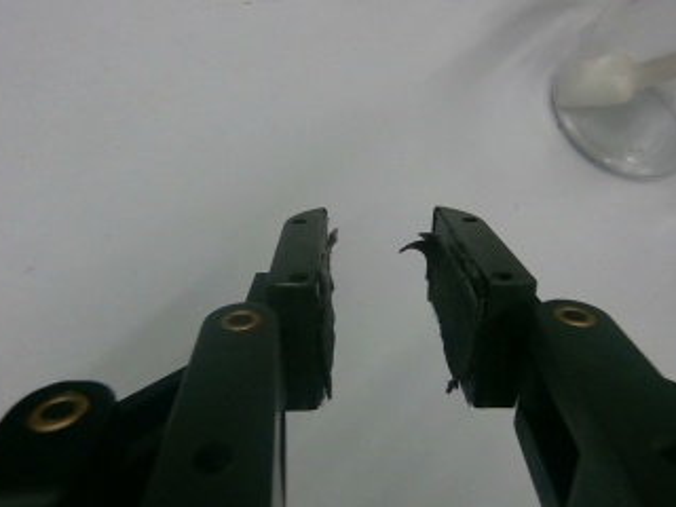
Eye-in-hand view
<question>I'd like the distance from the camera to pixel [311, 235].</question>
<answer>10cm</answer>
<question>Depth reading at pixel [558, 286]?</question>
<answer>19cm</answer>
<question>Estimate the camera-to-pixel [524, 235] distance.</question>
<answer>20cm</answer>
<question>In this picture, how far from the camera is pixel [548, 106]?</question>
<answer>22cm</answer>
